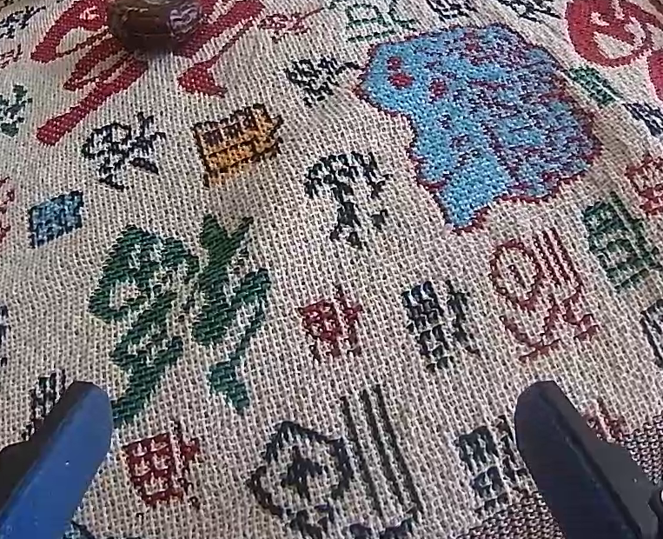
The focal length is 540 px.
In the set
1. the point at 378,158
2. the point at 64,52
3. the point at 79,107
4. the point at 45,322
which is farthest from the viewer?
the point at 64,52

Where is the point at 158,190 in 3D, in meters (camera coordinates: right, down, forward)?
(-0.062, -0.028, 0.184)

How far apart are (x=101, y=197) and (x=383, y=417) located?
12.8 centimetres

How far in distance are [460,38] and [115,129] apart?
15.5 centimetres

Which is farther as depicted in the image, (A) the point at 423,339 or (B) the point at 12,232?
(B) the point at 12,232

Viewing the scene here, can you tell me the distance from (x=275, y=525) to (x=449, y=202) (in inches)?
4.44

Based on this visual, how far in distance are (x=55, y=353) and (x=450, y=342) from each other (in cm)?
12.3

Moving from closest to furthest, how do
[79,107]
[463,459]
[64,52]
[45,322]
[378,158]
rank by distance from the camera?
[463,459], [45,322], [378,158], [79,107], [64,52]

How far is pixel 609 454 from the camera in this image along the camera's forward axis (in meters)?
0.080

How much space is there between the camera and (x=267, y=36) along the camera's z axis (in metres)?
0.221

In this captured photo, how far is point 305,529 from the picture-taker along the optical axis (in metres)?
0.125

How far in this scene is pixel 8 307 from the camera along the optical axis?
0.531 feet

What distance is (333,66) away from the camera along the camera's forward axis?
0.696 ft

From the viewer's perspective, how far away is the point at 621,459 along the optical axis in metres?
0.079

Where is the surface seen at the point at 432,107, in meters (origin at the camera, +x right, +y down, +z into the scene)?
(0.039, -0.062, 0.197)

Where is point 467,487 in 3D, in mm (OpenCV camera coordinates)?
(36, 57, 129)

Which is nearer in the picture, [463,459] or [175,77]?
[463,459]

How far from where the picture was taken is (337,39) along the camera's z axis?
216 mm

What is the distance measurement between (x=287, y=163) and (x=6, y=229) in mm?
113

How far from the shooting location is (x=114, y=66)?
0.738 feet

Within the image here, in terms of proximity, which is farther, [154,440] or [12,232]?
[12,232]

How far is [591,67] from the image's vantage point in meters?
0.204
